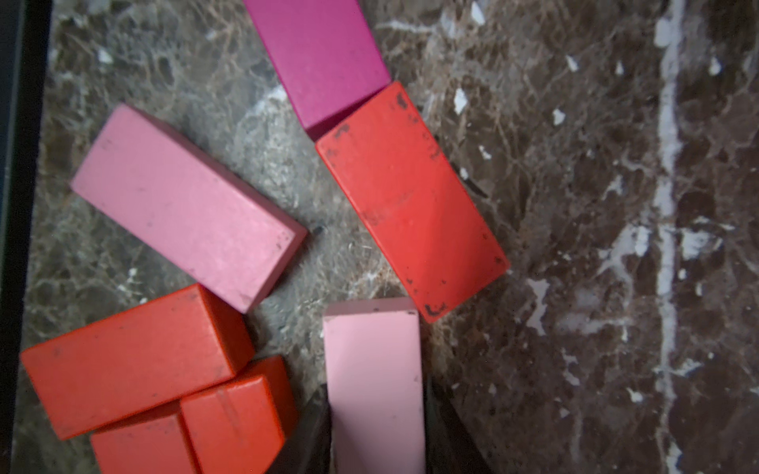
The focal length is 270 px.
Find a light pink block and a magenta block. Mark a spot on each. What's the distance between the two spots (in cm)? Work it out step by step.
Light pink block: pixel (374, 382), depth ≈ 8.1 cm
Magenta block: pixel (320, 57), depth ≈ 7.5 cm
Difference in the image plane ≈ 8.9 cm
Depth difference = 8.1 - 7.5 = 0.6 cm
Total distance = √(difference in the image plane² + depth difference²) = √(8.9² + 0.6²) = 8.9 cm
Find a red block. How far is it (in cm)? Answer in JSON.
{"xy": [410, 196], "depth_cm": 7.8}
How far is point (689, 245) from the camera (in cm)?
9.4
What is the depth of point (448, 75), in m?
0.089
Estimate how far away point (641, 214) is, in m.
0.093
